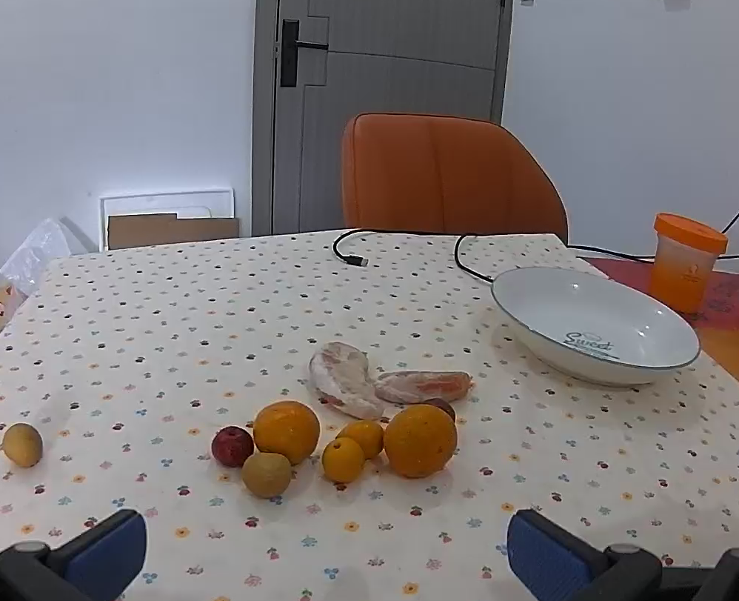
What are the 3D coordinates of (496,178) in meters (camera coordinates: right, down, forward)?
(0.234, -0.230, 0.989)

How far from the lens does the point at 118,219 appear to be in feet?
5.679

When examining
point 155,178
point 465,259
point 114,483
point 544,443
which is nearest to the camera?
point 114,483

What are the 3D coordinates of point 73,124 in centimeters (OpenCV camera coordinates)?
(-98.3, -63.7, 162.4)

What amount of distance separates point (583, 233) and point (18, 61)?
1917 mm

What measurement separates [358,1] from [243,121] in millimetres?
583

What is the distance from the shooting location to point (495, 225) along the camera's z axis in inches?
39.22

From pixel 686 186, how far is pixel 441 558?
1.220 meters

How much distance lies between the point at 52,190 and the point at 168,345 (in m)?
1.612

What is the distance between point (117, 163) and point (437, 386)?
1.701 m

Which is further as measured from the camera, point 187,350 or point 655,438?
point 187,350

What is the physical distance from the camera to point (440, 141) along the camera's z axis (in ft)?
3.147

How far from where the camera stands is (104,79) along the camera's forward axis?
1.598 metres

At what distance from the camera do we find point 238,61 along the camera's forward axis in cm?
170.2

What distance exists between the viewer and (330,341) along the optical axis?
0.430 m

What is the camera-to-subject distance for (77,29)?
59.09 inches

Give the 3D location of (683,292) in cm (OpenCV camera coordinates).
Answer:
(40.8, -2.4, 63.7)

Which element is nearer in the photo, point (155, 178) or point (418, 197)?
point (418, 197)

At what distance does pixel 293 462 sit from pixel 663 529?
9.26 inches

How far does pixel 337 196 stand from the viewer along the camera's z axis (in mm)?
1968

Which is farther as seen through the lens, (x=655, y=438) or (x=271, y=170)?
(x=271, y=170)

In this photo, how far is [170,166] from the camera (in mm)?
1778

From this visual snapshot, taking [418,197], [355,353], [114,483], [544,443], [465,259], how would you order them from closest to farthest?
[114,483] → [544,443] → [355,353] → [465,259] → [418,197]
